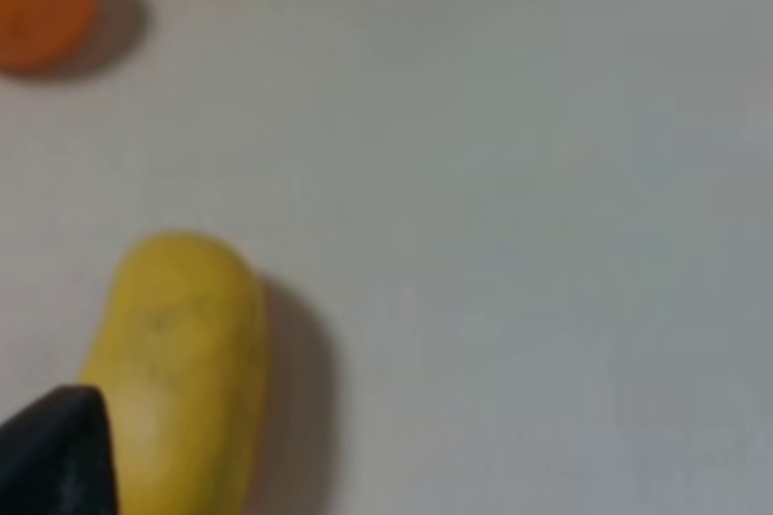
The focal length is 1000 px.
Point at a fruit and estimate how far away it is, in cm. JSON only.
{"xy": [179, 355], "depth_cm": 33.0}
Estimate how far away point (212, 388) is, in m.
0.327
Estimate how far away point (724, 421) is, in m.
0.384
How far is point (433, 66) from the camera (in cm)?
48.2
